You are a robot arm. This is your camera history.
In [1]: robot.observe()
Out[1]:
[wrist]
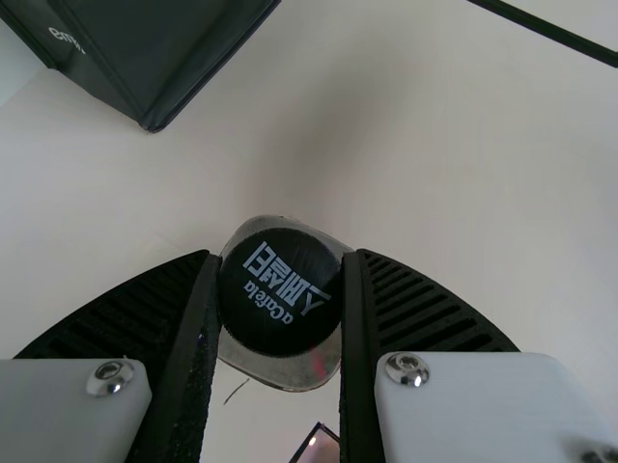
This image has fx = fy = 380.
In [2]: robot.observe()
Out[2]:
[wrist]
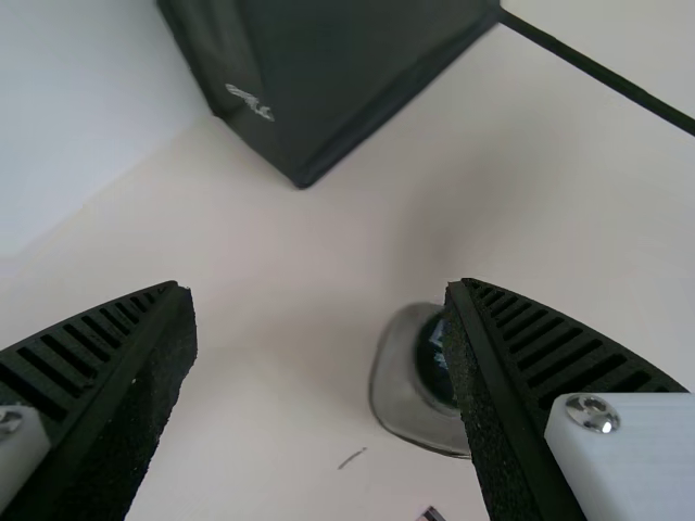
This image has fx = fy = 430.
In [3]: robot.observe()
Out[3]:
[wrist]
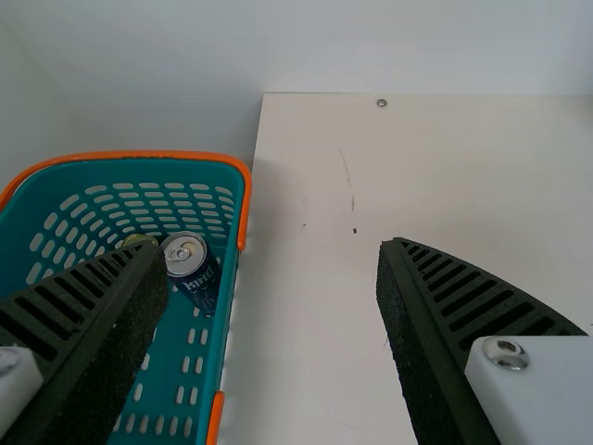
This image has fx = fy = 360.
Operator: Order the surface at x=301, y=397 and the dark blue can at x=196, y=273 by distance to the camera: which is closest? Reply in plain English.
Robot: The surface at x=301, y=397 sits closer.
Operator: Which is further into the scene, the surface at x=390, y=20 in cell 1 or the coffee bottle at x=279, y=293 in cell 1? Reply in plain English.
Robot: The surface at x=390, y=20 in cell 1, it's more distant.
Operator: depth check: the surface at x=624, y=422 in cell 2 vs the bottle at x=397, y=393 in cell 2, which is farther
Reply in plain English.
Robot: It's the bottle at x=397, y=393 in cell 2.
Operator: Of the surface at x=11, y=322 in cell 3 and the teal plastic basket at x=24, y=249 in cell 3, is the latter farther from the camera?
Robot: Yes.
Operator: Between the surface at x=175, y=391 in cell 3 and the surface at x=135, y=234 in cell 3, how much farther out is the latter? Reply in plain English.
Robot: I'd say 74 millimeters.
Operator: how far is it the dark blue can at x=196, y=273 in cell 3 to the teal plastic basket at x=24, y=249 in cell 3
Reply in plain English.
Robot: roughly 191 millimeters
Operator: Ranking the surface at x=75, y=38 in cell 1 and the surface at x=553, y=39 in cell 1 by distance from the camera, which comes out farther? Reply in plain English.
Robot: The surface at x=553, y=39 in cell 1 is further away.
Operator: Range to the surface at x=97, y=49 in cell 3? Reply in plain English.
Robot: Somewhere near 479 millimeters.
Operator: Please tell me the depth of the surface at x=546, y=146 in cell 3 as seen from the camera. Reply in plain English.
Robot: About 455 millimeters.
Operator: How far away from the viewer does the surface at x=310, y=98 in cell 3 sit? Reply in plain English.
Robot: I'd estimate 515 millimeters.
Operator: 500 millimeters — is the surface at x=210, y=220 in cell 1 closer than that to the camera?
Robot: Yes.
